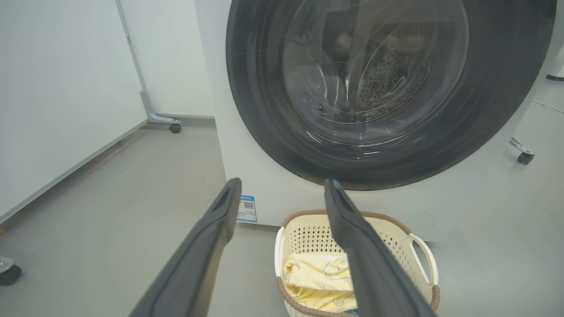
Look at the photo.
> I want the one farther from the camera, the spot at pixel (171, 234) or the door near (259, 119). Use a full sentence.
Between the spot at pixel (171, 234) and the door near (259, 119), the object deeper in the scene is the spot at pixel (171, 234).
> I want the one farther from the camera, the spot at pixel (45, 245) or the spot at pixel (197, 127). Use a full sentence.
Between the spot at pixel (45, 245) and the spot at pixel (197, 127), the object deeper in the scene is the spot at pixel (197, 127).
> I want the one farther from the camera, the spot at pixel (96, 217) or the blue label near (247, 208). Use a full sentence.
Between the spot at pixel (96, 217) and the blue label near (247, 208), the object deeper in the scene is the spot at pixel (96, 217).
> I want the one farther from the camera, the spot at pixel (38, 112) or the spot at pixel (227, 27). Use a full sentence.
Between the spot at pixel (38, 112) and the spot at pixel (227, 27), the object deeper in the scene is the spot at pixel (38, 112).
